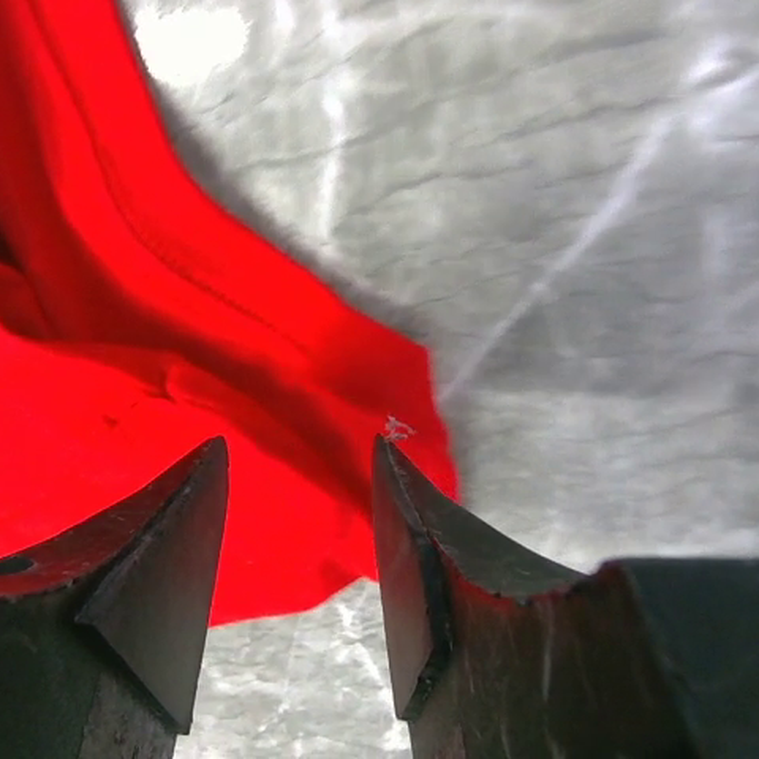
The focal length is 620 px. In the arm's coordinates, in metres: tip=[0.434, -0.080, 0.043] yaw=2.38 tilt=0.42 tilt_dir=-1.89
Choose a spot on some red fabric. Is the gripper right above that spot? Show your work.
Red fabric: pixel (38, 317)
Spot straight below the gripper: (317, 401)
Error right in the picture: about -0.075 m
Error up in the picture: about 0.022 m
Picture right, in the arm's axes = (cos(yaw), sin(yaw)) = (cos(2.38), sin(2.38)) = (-0.724, 0.690)
Picture up, in the arm's axes = (-sin(yaw), cos(yaw)) = (-0.690, -0.724)
Move = error right * picture right + error up * picture up = -0.075 * (-0.724, 0.690) + 0.022 * (-0.690, -0.724) = (0.039, -0.068) m
Goal = tip + move = (0.434, -0.080) + (0.039, -0.068) = (0.473, -0.148) m
Length of the move = sqrt(0.039^2 + (-0.068)^2) = 0.078 m
Lined up (within 0.02 m)? 0.078 >= 0.02, so no
